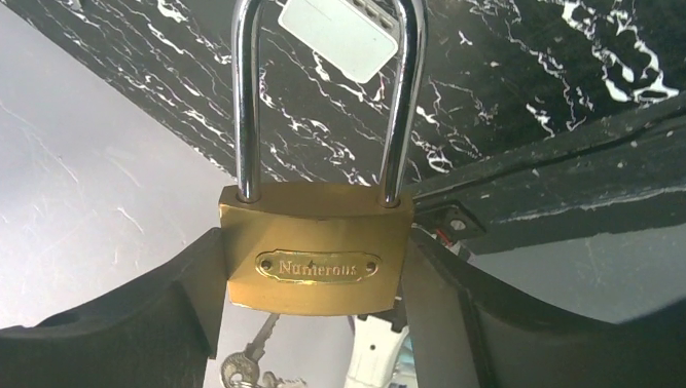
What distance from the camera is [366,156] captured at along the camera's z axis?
56.9 cm

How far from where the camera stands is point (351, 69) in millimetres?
427

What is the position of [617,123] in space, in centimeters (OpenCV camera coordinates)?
(23.8, -6.1, 39.3)

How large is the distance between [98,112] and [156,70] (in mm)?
203

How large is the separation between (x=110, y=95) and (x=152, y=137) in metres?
0.095

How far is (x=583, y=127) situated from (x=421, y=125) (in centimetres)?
15.4

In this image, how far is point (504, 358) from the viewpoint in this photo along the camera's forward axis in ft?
0.222

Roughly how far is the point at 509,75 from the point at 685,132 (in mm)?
148

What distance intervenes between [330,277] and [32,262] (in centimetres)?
67.4

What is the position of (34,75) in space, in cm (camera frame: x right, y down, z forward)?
(-49.5, -19.0, 68.2)

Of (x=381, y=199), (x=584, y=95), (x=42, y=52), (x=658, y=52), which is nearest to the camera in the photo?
(x=381, y=199)

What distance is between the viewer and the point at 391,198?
0.131 m

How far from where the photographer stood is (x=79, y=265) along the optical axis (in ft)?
2.195

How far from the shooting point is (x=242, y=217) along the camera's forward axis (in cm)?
12.7

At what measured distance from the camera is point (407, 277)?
0.432 feet

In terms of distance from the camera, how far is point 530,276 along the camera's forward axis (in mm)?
644

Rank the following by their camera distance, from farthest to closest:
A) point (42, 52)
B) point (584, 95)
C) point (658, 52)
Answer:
point (42, 52), point (584, 95), point (658, 52)

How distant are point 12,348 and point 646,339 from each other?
61 mm

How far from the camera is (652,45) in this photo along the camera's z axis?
32.5 centimetres

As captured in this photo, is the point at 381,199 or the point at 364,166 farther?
the point at 364,166

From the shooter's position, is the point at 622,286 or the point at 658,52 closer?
the point at 658,52

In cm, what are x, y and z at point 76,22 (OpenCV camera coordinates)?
(-36.4, -23.5, 58.3)

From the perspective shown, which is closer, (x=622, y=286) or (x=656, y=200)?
(x=656, y=200)
